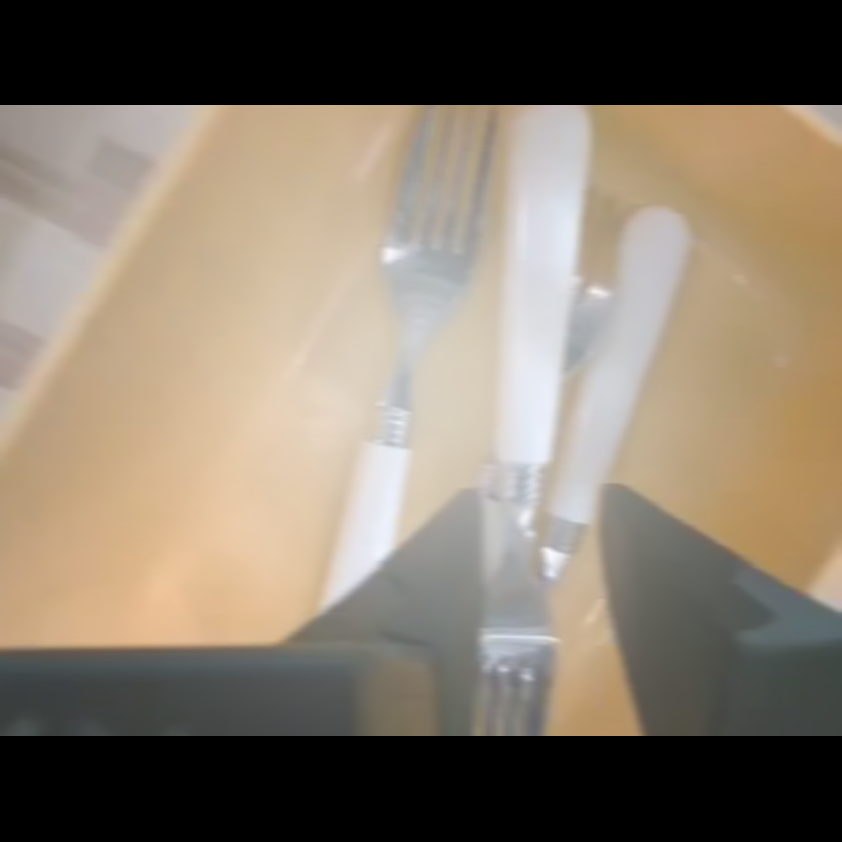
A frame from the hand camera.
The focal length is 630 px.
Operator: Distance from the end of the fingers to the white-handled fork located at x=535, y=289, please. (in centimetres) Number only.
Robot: 5.0
